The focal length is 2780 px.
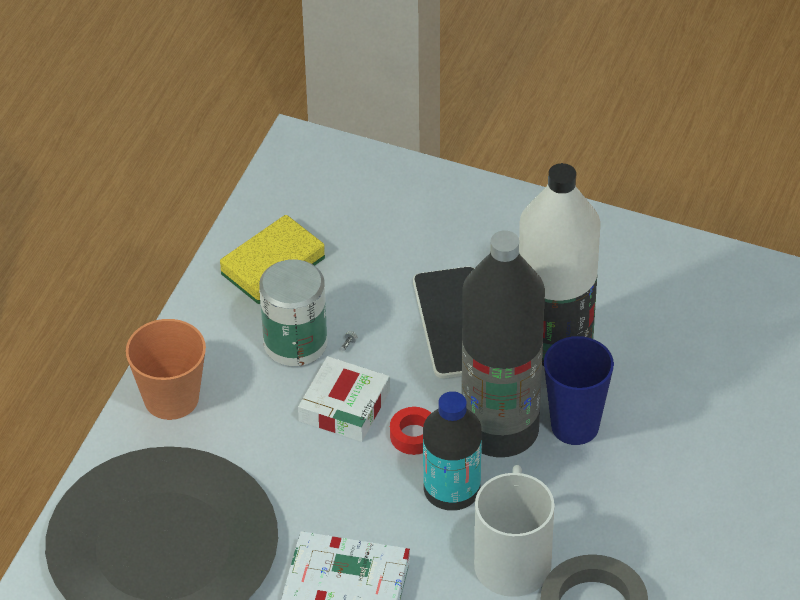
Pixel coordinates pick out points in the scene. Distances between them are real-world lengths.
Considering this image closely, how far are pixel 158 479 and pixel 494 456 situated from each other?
37.5 centimetres

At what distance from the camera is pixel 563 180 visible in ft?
9.73

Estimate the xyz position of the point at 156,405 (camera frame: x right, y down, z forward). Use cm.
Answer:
(-27.4, 11.9, 313.2)

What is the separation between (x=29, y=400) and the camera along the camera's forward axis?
428.5 centimetres

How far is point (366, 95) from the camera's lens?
4.37 m

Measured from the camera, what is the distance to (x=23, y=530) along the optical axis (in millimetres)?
4122

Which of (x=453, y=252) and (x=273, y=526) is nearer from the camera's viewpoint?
(x=273, y=526)

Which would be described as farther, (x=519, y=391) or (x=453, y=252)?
(x=453, y=252)

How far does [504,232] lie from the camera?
2.92 m

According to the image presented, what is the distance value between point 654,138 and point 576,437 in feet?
5.26

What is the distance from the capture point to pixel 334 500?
3.08 metres

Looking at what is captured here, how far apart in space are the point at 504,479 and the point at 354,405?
0.799 feet

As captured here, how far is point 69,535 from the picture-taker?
3033mm

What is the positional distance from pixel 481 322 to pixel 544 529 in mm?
229

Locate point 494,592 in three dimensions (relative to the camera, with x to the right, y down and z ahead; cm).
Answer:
(10.2, 31.5, 299.2)

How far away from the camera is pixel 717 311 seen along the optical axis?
325.2 cm

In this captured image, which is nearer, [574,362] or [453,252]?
[574,362]
